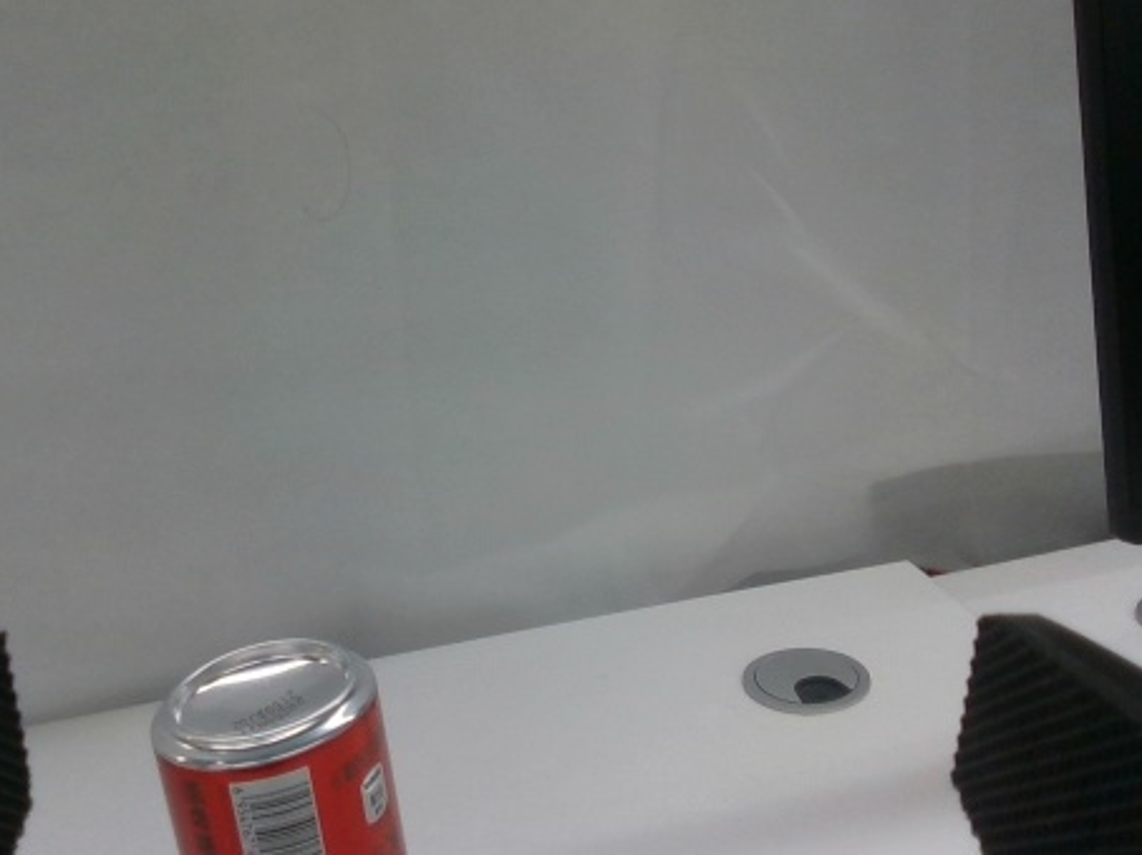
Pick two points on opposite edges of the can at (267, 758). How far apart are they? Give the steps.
Physical span ≈ 5.4 cm
Edges: (163, 776), (384, 739)
Span in the image = √((384 - 163)² + (776 - 739)²) = 224 px
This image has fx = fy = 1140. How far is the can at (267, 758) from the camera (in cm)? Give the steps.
Depth = focal length × physical span / span in the image = 1140 × 5.4 / 224 = 27.5 cm
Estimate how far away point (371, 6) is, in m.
0.55
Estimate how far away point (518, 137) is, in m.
0.59
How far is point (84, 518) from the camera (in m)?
0.59
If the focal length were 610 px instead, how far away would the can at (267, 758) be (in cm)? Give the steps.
Depth = focal length × physical span / span in the image = 610 × 5.4 / 224 = 14.7 cm
